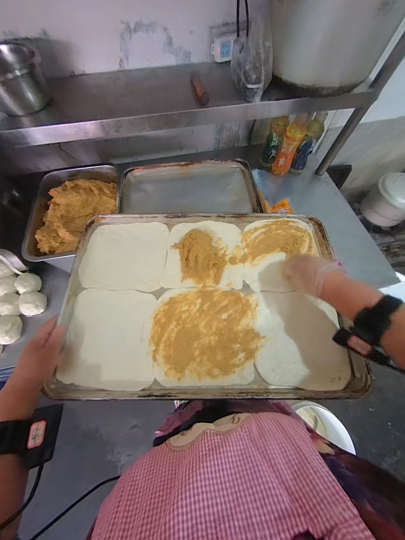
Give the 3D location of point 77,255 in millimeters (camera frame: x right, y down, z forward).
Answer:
(-296, -34, 444)

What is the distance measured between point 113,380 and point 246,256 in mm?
383

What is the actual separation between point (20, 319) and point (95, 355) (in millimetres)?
375

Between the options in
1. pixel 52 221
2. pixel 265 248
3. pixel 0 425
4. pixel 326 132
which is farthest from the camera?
pixel 326 132

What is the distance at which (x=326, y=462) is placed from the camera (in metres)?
0.20

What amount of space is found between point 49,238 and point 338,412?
5.758ft

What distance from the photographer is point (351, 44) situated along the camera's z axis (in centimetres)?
43.1

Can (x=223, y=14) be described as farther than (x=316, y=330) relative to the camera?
Yes

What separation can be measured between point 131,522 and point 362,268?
2.710 ft

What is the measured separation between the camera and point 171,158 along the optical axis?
940 millimetres

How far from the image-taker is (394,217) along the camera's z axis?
1.09m

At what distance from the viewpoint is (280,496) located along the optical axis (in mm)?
175

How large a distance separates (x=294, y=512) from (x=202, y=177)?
26.78 inches

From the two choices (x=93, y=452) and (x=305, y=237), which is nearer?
(x=305, y=237)

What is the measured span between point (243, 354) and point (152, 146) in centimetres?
93.7

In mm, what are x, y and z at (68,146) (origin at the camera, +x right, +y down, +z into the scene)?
(-582, -535, 813)

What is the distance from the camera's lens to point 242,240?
1.573 feet

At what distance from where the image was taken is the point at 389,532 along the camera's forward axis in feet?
0.45

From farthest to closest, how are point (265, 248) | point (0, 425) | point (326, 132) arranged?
point (326, 132) > point (265, 248) > point (0, 425)

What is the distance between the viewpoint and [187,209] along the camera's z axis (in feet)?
1.87

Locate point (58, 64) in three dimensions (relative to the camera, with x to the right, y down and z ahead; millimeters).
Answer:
(-449, -643, 586)

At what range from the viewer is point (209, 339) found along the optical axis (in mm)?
386

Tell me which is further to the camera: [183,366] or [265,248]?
[265,248]
